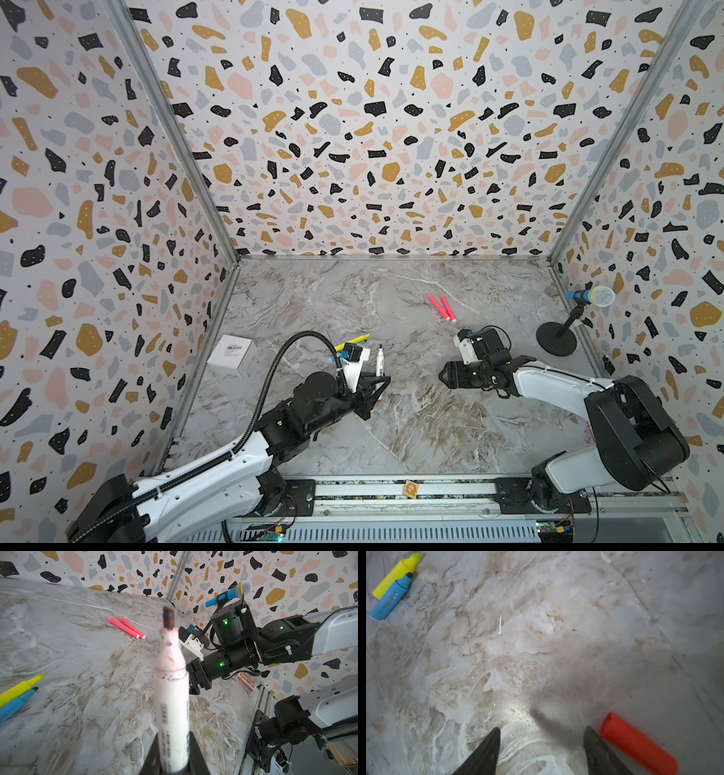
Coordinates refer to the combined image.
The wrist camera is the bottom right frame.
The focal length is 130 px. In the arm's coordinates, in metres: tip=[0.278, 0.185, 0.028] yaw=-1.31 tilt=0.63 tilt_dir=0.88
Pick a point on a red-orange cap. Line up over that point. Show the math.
Red-orange cap: pixel (637, 744)
Spot straight below the gripper: (549, 725)
Gap right in the image ~ 0.061 m
Gap up in the image ~ 0.003 m
Image right, in the arm's axes = (cos(yaw), sin(yaw)) = (cos(-1.31), sin(-1.31)) = (0.258, -0.966)
Image up, in the arm's axes = (-sin(yaw), cos(yaw)) = (0.966, 0.258)
Move = gap right * image right + gap up * image up = 0.061 * (0.258, -0.966) + 0.003 * (0.966, 0.258) = (0.019, -0.058) m
New position = tip + move = (0.278, 0.185) + (0.019, -0.058) = (0.297, 0.127) m
Distance to move = sqrt(0.019**2 + (-0.058)**2) = 0.061 m
Lined up already (within 0.02 m)? 0.061 >= 0.02, so no
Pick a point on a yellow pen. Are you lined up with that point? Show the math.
Yellow pen: pixel (395, 576)
Spot straight below the gripper: (549, 725)
Gap right in the image ~ -0.229 m
Gap up in the image ~ 0.168 m
Image right, in the arm's axes = (cos(yaw), sin(yaw)) = (cos(-1.31), sin(-1.31)) = (0.258, -0.966)
Image up, in the arm's axes = (-sin(yaw), cos(yaw)) = (0.966, 0.258)
Move = gap right * image right + gap up * image up = -0.229 * (0.258, -0.966) + 0.168 * (0.966, 0.258) = (0.103, 0.265) m
New position = tip + move = (0.278, 0.185) + (0.103, 0.265) = (0.381, 0.450) m
Distance to move = sqrt(0.103**2 + 0.265**2) = 0.284 m
Lined up (within 0.02 m)? 0.284 >= 0.02, so no
